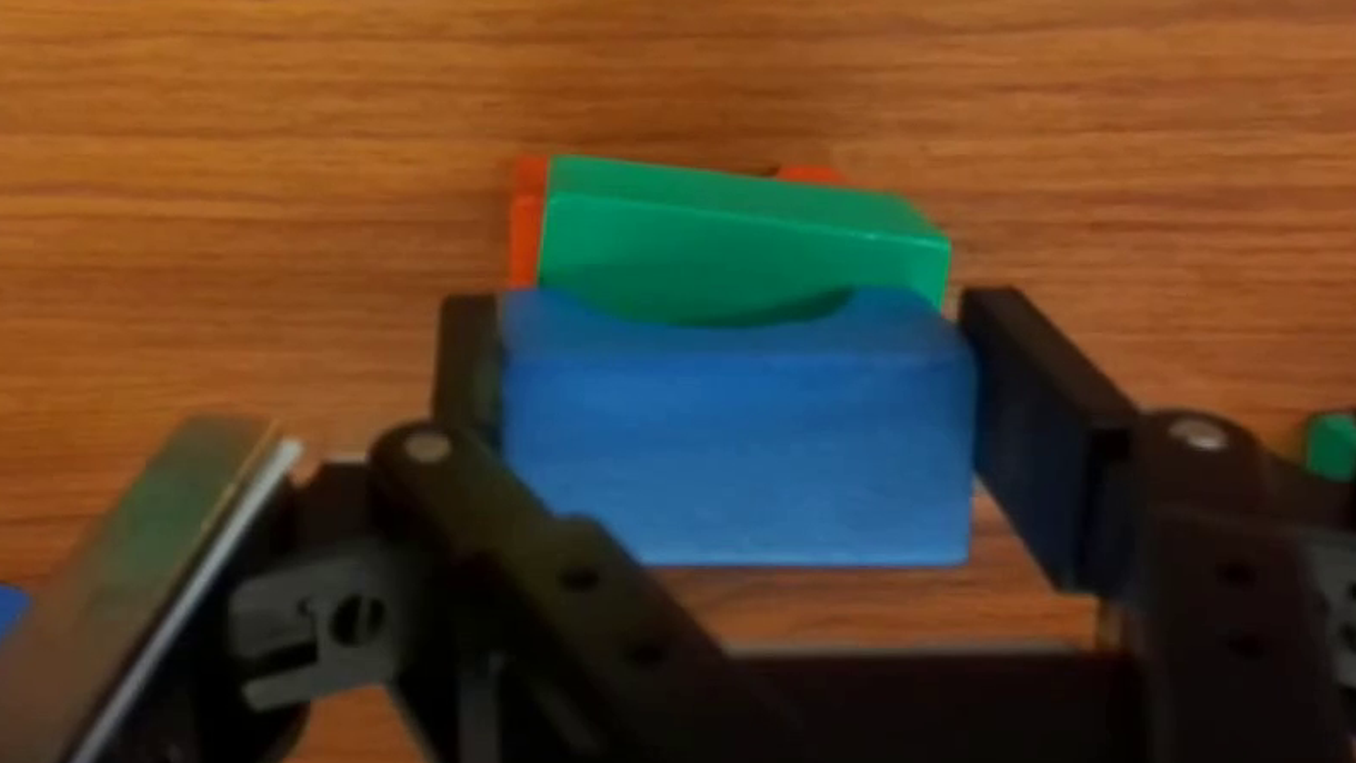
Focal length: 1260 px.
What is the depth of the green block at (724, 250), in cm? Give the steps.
Physical span ~ 5.8 cm
Edge pixels: (538, 230), (948, 276)
Apparent span = sqrt((948 - 538)**2 + (276 - 230)**2) = 413 px
Depth = focal length * physical span / apparent span = 1260 * 5.8 / 413 = 17.7 cm
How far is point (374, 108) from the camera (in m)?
0.247
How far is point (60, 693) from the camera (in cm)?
8.7
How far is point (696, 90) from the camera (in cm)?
24.3
